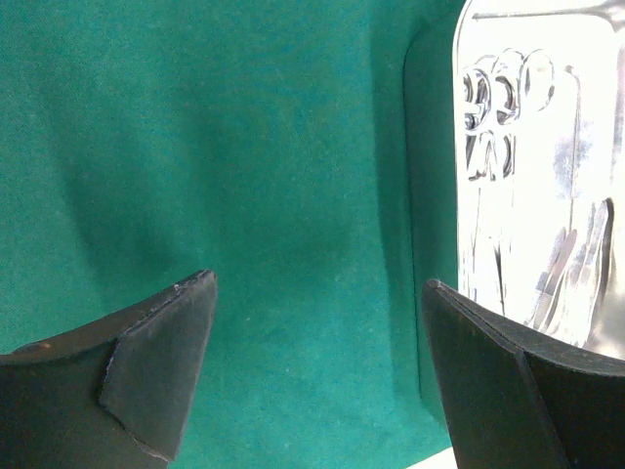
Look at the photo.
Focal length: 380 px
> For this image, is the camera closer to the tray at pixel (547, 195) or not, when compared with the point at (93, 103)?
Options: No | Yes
No
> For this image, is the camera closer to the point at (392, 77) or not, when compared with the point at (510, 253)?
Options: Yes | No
Yes
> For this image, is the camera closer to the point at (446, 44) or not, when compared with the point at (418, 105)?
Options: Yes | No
Yes
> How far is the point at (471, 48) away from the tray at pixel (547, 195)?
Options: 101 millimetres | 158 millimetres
101 millimetres
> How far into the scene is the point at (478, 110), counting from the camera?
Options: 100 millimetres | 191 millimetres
191 millimetres
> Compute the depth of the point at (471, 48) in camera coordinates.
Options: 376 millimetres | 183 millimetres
183 millimetres
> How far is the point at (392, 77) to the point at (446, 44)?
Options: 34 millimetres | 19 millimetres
34 millimetres
